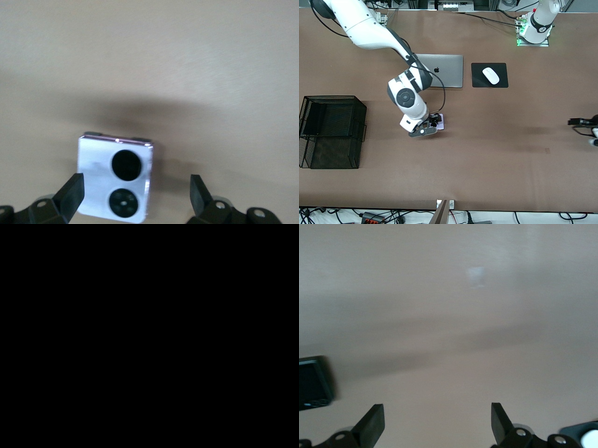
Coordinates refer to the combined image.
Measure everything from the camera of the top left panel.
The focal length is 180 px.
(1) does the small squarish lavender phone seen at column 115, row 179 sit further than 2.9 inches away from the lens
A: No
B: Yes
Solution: B
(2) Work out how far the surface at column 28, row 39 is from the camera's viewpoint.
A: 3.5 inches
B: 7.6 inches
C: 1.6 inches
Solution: B
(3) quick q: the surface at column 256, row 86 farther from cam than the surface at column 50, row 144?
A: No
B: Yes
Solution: A
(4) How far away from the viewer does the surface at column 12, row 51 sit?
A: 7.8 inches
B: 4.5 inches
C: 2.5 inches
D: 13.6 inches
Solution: A
